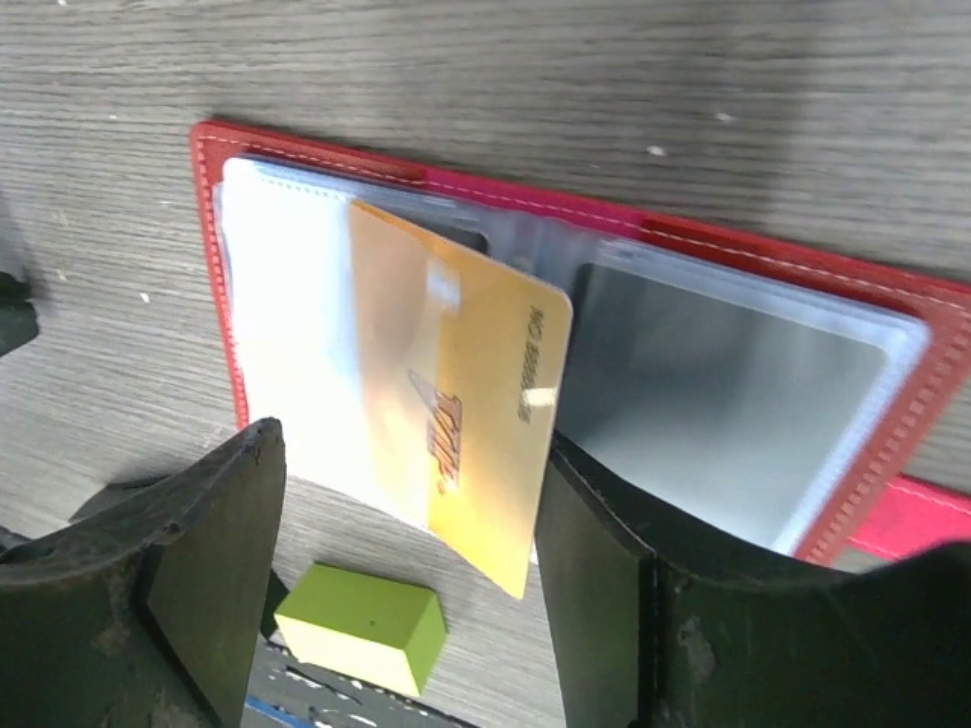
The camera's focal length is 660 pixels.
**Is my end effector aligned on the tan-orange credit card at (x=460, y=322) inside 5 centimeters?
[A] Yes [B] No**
A

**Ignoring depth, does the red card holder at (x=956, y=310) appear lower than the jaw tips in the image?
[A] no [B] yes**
A

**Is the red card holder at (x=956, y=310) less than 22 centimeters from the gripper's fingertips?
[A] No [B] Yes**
B

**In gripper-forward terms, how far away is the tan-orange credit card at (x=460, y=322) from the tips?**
0.6 centimeters

